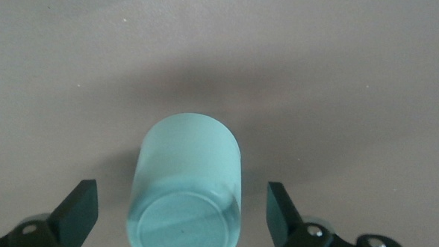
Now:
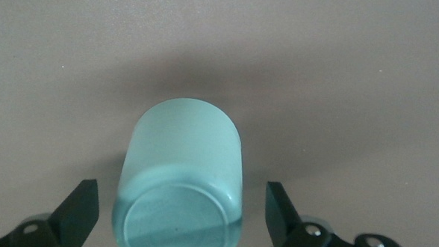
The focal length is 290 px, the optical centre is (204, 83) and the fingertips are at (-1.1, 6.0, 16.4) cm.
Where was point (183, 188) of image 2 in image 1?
[188, 195]
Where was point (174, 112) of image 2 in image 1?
[179, 127]
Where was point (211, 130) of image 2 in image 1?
[213, 143]
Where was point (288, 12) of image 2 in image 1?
[282, 33]
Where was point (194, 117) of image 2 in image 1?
[197, 132]
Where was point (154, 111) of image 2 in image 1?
[162, 125]
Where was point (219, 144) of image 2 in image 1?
[220, 154]
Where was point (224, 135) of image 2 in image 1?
[224, 148]
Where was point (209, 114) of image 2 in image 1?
[211, 128]
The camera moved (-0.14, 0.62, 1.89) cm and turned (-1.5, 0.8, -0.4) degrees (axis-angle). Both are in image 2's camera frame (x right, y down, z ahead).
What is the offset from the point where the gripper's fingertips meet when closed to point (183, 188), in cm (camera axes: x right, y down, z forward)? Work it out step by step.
Match in image 1: (188, 195)
Lens distortion: small
With the camera's turn undone = (188, 195) rotated by (1.5, -0.8, 0.4) degrees = (183, 186)
Shift in y = 186 − 188 = -2 px, too small to triangulate
Depth by eye ≈ 11.6 cm
Right of the camera = (x − centre x) × depth / focal length = (183 − 204) × 11.6 / 290 = -0.8 cm
Down from the camera = (y − centre y) × depth / focal length = (188 − 83) × 11.6 / 290 = 4.2 cm
From the fingertips = (right, down, depth) − fingertips = (-0.8, 4.2, 11.6) − (-1.1, 6.0, 16.4) = (0.3, -1.8, -4.8) cm
Would the fingertips close on that exact spot? no
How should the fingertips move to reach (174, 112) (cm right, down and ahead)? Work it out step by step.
Match in image 1: (179, 127)
Lens distortion: small
With the camera's turn undone = (179, 127) rotated by (1.5, -0.8, 0.4) degrees = (175, 119)
Shift in y = 119 − 112 = 7 px, too small to triangulate
Depth by eye ≈ 17.1 cm
Right of the camera = (x − centre x) × depth / focal length = (174 − 204) × 17.1 / 290 = -1.8 cm
Down from the camera = (y − centre y) × depth / focal length = (112 − 83) × 17.1 / 290 = 1.7 cm
From the fingertips = (right, down, depth) − fingertips = (-1.8, 1.7, 17.1) − (-1.1, 6.0, 16.4) = (-0.7, -4.3, 0.7) cm
Would the fingertips close on that exact spot? no
